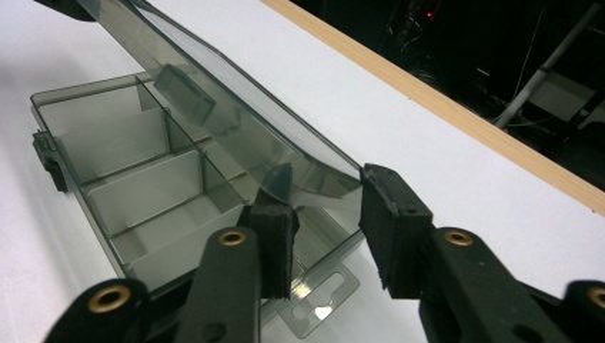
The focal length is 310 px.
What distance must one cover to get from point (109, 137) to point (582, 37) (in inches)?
62.64

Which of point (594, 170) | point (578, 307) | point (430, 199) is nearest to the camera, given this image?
point (578, 307)

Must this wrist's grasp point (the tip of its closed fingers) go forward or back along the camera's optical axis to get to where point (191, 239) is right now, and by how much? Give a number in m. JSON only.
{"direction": "forward", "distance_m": 0.031}

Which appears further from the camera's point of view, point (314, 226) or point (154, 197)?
point (314, 226)

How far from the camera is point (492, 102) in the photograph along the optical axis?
1.75 m

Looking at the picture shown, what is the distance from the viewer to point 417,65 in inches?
74.38

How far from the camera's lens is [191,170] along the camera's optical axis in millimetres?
191

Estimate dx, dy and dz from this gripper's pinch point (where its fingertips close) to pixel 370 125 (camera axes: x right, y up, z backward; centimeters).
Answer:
(6.0, 5.3, -20.1)

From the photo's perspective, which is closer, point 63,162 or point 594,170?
point 63,162

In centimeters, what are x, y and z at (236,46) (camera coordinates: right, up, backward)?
(-8.0, 15.1, -37.6)

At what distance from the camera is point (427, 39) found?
5.886ft

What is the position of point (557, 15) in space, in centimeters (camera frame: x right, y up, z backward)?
(110.5, 67.4, -133.6)

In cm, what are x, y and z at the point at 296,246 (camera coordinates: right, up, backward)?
(-0.4, -4.9, -20.2)

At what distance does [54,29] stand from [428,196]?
41.1 cm

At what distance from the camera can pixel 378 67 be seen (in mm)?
456

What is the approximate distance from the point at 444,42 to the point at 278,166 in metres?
2.01

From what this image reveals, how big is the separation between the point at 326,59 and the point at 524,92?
1345 mm

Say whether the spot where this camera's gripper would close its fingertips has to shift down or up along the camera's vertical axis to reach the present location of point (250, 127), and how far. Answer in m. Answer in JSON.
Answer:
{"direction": "up", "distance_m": 0.020}

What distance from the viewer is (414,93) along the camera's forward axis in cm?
42.3

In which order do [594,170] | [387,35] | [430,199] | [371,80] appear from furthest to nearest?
[387,35] → [594,170] → [371,80] → [430,199]

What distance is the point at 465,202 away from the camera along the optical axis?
0.26 meters

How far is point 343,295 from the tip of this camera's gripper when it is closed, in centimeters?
6.5

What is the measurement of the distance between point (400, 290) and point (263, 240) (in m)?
0.04

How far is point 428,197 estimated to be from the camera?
25.5 centimetres

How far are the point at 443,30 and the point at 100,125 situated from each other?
77.13 inches

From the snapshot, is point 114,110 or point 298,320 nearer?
point 298,320

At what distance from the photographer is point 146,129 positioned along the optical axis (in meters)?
0.21
